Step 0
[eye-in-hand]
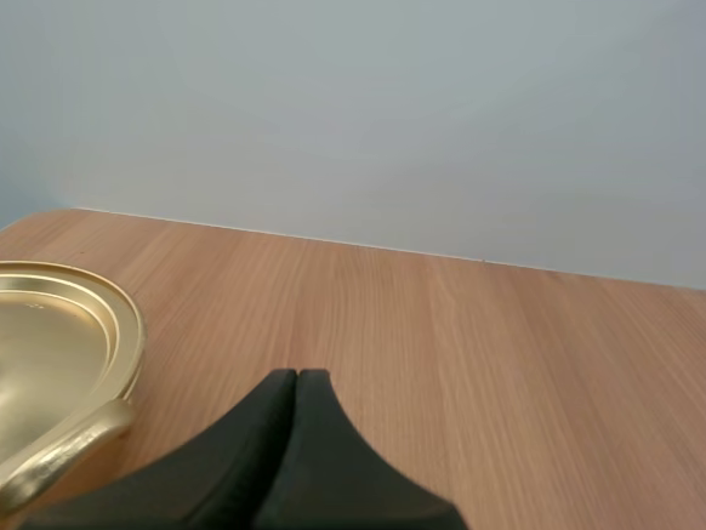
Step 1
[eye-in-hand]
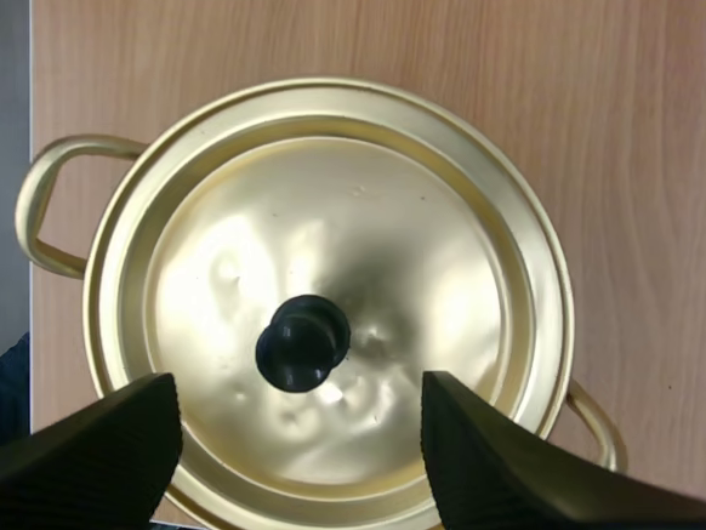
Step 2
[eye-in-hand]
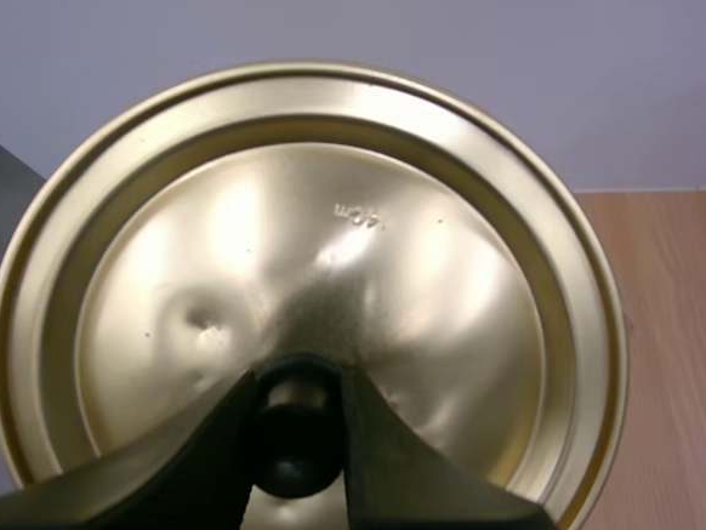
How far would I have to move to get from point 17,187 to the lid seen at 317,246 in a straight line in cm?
183.3 centimeters.
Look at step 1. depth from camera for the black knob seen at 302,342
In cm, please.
14.4 centimeters.
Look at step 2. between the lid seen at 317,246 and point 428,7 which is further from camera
Point 428,7.
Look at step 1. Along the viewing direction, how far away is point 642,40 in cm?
21.0 centimeters.
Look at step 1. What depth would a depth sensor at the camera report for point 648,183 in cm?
21.6 centimeters.
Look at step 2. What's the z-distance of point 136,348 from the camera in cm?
14.5 centimeters.
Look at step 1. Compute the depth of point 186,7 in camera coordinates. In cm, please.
23.2 centimeters.
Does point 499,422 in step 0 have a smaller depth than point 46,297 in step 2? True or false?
False.
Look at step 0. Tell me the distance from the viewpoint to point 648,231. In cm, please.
47.3 centimeters.
